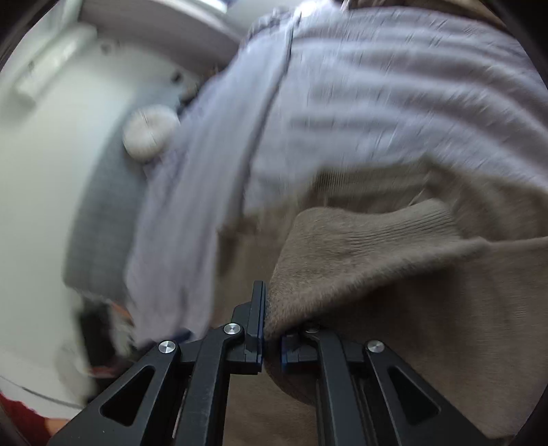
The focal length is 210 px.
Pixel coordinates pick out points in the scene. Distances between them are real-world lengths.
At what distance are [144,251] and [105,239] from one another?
453mm

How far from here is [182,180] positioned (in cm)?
67.6

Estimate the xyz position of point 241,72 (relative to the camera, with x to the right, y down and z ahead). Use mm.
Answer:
(-111, -688, 706)

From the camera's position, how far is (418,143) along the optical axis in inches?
5.92

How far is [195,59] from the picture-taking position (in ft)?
4.263

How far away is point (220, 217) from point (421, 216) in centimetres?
32.9

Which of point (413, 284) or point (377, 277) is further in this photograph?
point (413, 284)

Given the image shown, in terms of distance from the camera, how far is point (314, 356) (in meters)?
0.068

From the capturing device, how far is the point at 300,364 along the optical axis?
0.067 m

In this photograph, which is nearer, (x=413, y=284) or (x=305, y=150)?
(x=413, y=284)

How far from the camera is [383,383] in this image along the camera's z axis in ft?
0.149

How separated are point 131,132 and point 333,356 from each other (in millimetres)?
1460

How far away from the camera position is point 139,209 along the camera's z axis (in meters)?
1.105

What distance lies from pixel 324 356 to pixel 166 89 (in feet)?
6.050

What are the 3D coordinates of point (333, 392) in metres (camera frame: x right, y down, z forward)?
(0.019, 0.046, 0.046)

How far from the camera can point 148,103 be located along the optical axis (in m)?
1.162

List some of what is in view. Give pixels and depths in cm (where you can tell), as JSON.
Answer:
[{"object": "white wall", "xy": [51, 172]}, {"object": "white round cushion", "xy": [151, 134], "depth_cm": 103.2}]

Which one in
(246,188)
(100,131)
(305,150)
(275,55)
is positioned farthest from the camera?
(100,131)
